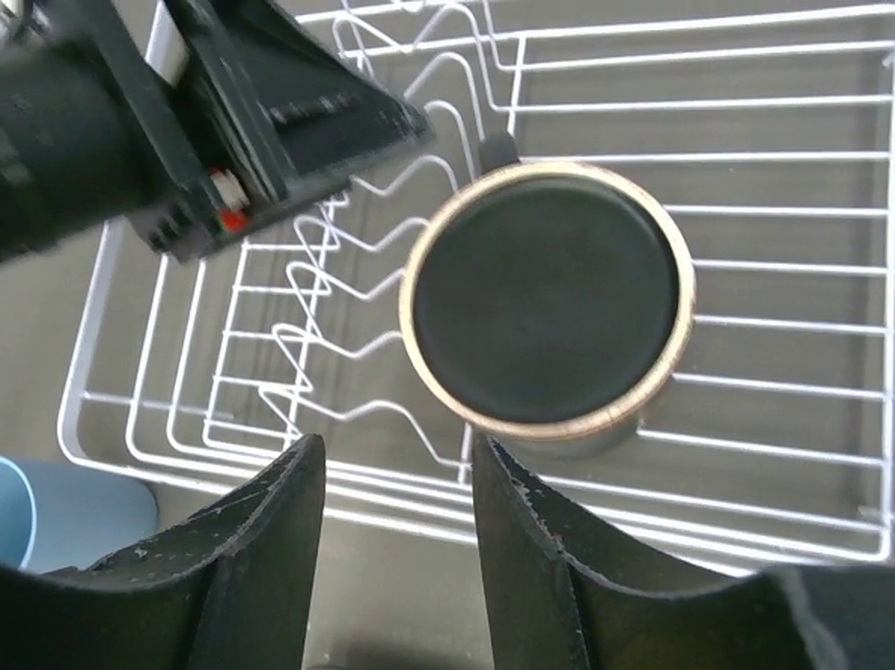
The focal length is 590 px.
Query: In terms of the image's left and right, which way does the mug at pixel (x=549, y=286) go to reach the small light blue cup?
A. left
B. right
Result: A
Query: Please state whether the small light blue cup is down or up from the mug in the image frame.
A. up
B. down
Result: B
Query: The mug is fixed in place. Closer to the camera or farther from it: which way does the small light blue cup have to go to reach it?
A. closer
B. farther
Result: A
